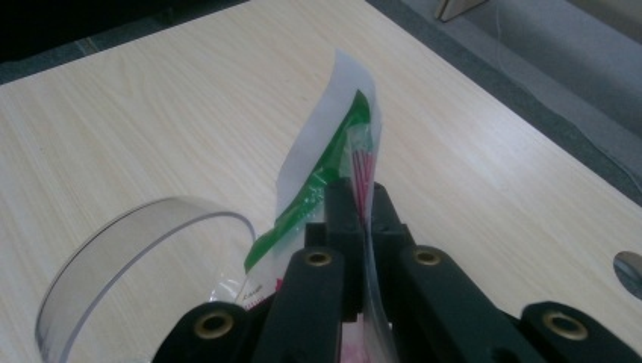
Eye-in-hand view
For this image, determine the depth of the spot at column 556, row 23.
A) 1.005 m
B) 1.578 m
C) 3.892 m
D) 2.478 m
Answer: B
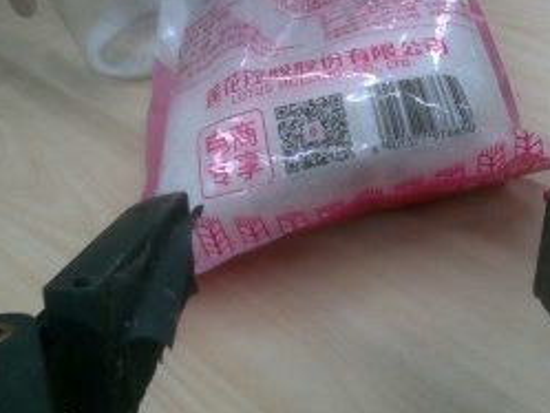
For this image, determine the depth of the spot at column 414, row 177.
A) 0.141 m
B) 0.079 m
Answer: A
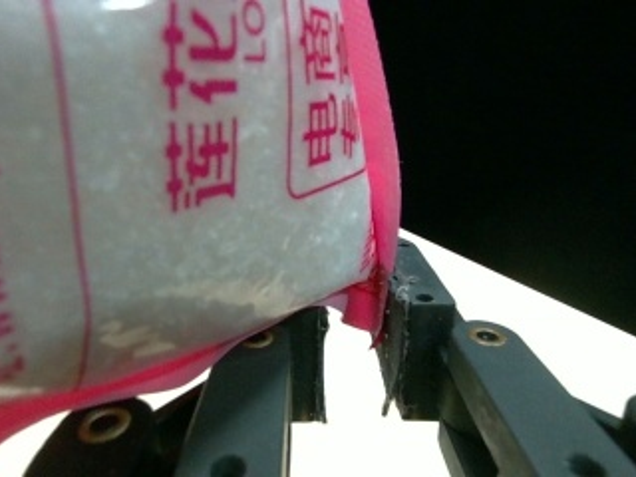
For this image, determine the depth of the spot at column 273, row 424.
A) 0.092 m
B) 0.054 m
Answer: B
